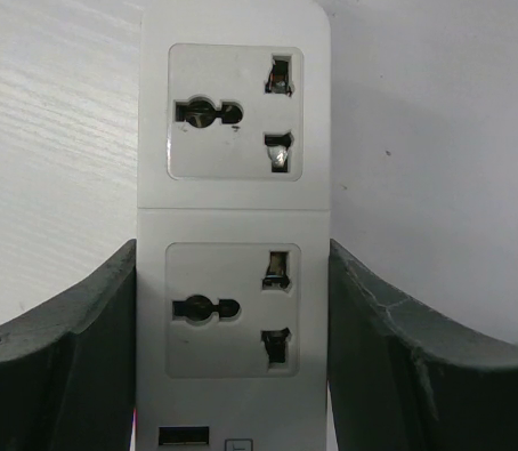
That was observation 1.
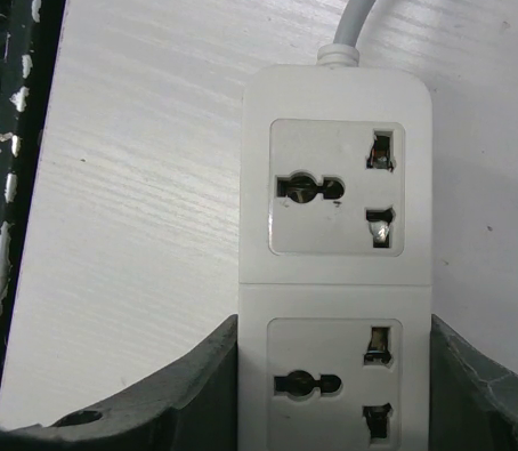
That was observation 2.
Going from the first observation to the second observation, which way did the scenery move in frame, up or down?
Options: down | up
down

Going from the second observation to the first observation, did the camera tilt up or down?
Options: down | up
down

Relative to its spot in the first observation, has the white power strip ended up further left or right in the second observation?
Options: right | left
right

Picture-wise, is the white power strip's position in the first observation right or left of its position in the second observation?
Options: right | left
left

